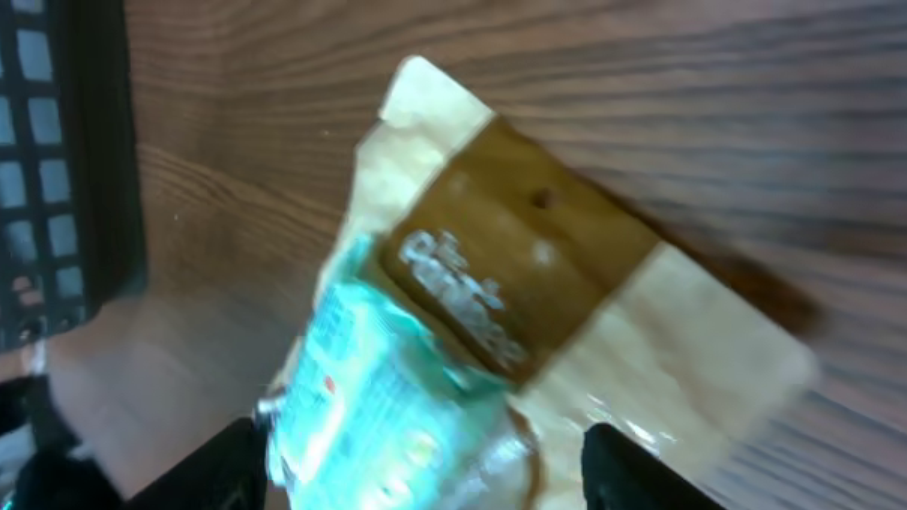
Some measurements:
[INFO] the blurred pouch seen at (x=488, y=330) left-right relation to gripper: Right
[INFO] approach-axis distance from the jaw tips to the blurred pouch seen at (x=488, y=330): 5.3cm
